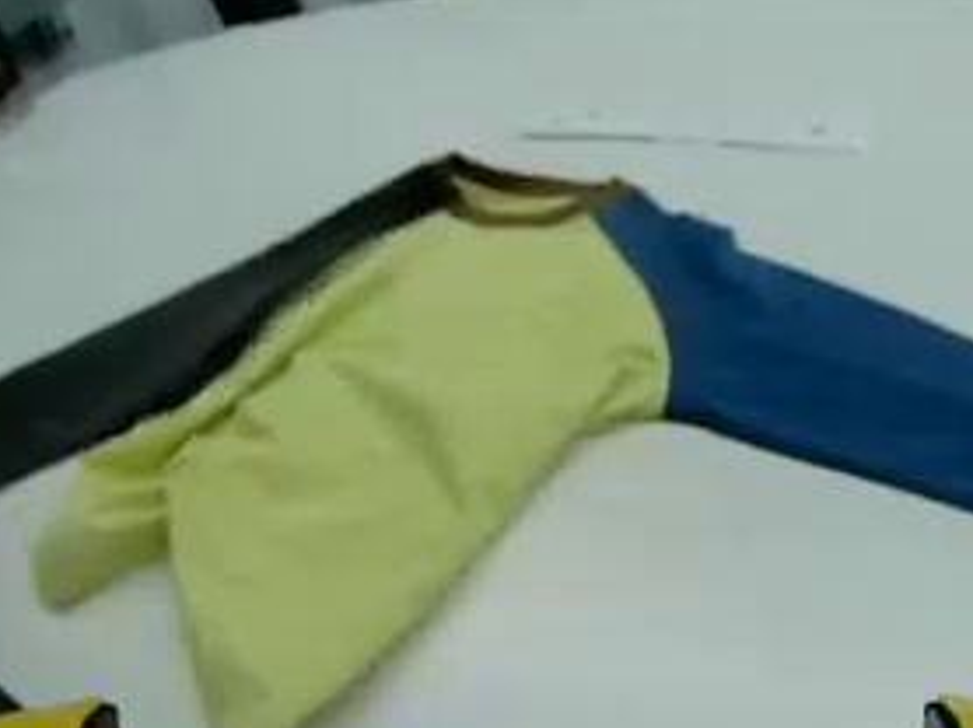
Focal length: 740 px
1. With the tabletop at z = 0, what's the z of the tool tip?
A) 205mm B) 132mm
B) 132mm
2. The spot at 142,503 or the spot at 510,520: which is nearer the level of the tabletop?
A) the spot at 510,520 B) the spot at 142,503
A) the spot at 510,520
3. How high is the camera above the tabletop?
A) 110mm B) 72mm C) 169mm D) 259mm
D) 259mm
